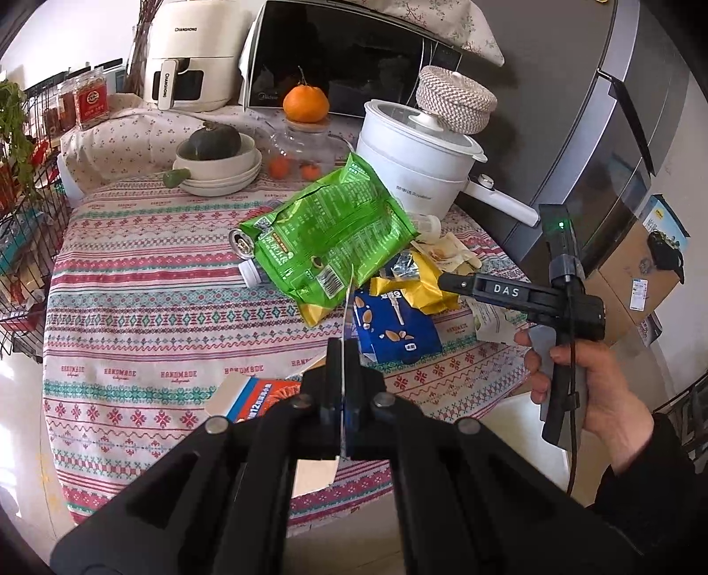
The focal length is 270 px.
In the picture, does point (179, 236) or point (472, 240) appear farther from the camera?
point (472, 240)

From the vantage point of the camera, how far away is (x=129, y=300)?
0.839 ft

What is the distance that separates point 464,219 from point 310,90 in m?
0.432

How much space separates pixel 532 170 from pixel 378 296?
0.522 meters

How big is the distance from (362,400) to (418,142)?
15.24 inches

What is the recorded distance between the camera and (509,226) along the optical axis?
23.19 inches

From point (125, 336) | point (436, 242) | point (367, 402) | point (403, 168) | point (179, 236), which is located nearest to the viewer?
point (367, 402)

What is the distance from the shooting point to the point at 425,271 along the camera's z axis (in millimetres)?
302

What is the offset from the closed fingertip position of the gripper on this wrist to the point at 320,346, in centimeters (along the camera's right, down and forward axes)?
(-2.5, 4.0, 16.4)

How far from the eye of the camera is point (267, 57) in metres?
0.367

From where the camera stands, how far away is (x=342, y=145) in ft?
1.549

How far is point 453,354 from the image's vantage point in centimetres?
32.8

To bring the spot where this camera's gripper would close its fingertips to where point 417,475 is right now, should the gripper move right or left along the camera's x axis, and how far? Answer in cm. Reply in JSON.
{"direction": "right", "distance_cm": 1.7}

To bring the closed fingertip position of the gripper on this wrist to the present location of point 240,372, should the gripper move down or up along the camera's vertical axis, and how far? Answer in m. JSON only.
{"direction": "down", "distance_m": 0.060}

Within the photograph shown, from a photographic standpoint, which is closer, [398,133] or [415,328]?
[415,328]

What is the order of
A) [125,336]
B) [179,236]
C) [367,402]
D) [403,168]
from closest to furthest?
[367,402] < [125,336] < [179,236] < [403,168]

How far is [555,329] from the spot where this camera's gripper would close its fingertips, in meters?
0.178

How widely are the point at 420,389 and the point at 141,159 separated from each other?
2.184ft

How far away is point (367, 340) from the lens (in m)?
0.294

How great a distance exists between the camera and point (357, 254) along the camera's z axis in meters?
0.322

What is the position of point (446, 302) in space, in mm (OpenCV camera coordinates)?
(119, 27, 297)

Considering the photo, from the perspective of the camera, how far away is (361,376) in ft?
0.311

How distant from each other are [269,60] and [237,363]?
510mm

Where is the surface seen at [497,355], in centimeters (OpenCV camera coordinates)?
(22.4, 11.1, 33.9)

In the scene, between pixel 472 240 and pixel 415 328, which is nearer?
pixel 415 328

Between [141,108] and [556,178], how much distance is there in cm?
95.5

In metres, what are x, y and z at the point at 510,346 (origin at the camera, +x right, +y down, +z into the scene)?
(0.259, 0.105, 0.353)
